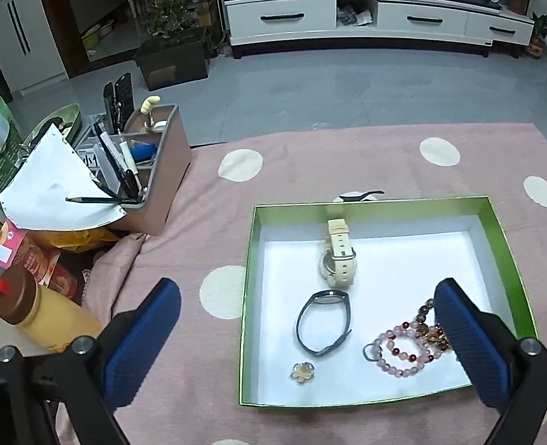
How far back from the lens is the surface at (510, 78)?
54.1 in
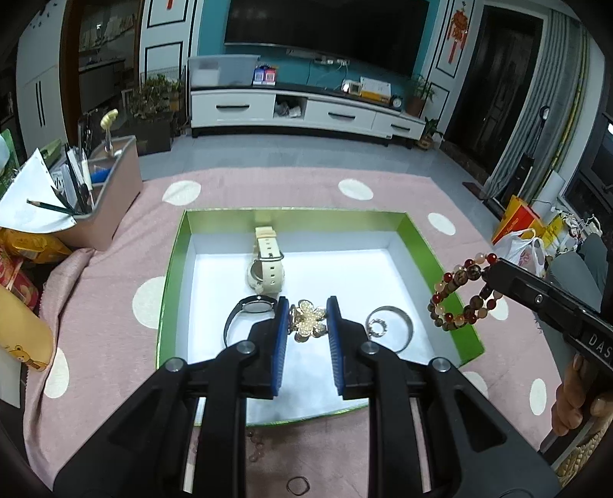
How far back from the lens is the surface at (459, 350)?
7.6 in
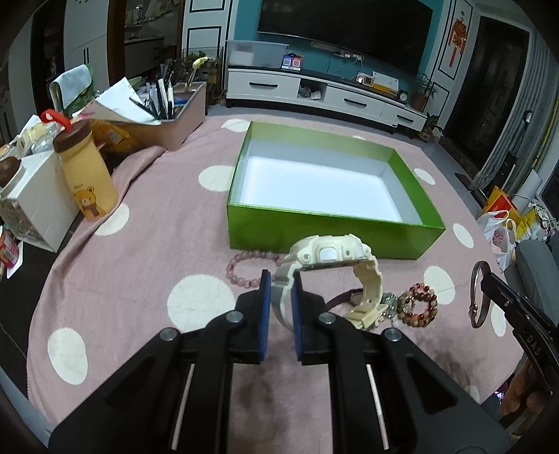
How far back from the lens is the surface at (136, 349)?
5.8 in
